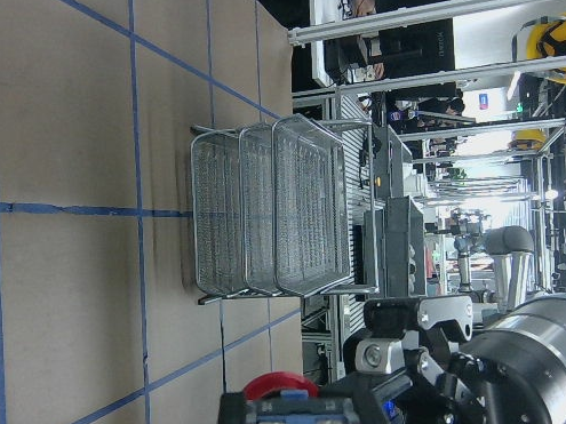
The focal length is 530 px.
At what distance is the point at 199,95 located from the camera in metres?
0.893

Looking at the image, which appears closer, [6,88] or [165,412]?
[6,88]

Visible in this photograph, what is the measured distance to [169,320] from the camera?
0.762 metres

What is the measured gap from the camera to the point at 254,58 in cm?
114.2

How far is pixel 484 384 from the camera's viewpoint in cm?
26.6

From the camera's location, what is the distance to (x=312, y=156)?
968mm

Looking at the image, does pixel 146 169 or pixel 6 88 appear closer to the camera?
pixel 6 88

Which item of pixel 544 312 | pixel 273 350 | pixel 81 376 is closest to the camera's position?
pixel 544 312

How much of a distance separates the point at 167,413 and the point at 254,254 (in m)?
0.266

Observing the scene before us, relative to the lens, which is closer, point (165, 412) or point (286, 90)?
point (165, 412)

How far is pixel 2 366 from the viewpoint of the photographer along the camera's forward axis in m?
0.480

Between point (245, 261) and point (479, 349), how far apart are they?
549mm

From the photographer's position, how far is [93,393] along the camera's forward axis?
59.6 cm

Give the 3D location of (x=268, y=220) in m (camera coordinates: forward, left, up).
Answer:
(0.820, 0.023, -0.013)

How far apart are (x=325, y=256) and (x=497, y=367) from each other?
72.9 cm

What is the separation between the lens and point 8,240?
0.496 metres

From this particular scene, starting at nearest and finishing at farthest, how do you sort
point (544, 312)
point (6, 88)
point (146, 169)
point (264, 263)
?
point (544, 312)
point (6, 88)
point (146, 169)
point (264, 263)

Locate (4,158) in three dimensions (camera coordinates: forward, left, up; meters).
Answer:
(0.498, 0.267, 0.052)

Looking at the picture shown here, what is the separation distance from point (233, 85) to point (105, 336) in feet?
1.909

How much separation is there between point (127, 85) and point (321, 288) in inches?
17.46

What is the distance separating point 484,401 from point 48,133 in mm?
489

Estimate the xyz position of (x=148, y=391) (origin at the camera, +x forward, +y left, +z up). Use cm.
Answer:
(70.2, 18.3, -24.3)

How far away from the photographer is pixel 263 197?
32.38 inches
